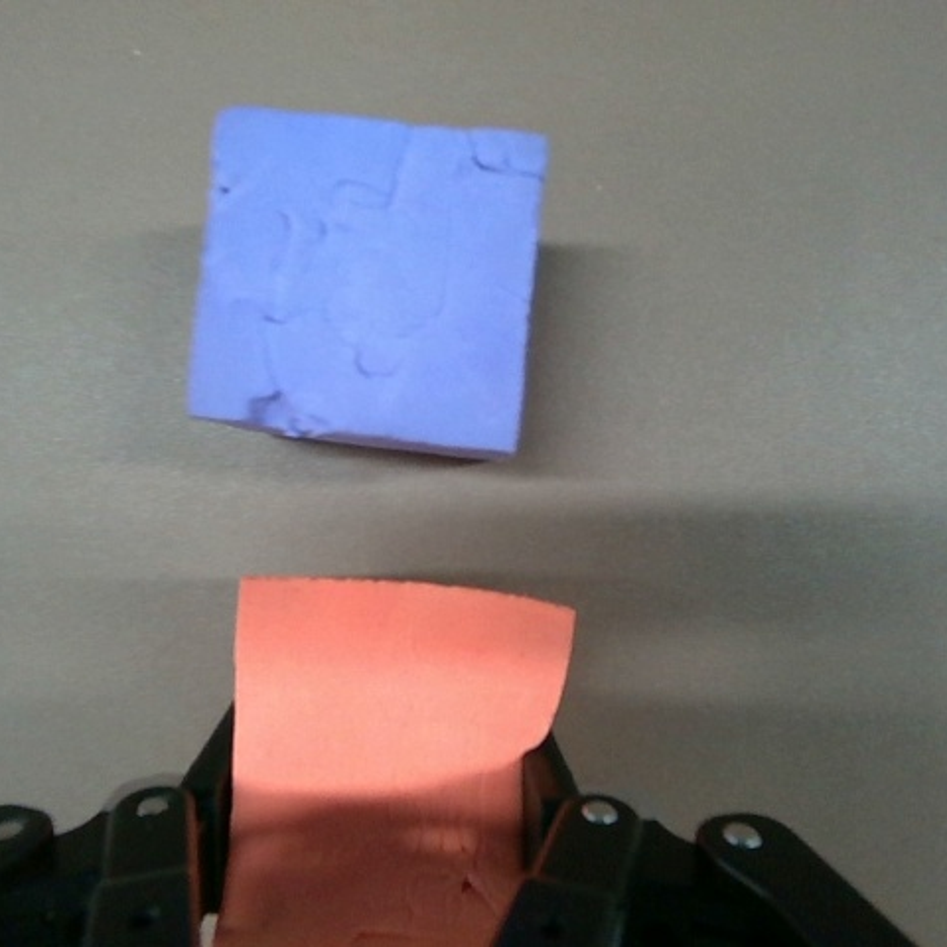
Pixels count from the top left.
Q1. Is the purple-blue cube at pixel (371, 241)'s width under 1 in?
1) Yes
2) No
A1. 2

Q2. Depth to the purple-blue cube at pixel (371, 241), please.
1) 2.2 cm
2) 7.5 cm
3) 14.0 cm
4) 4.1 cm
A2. 3

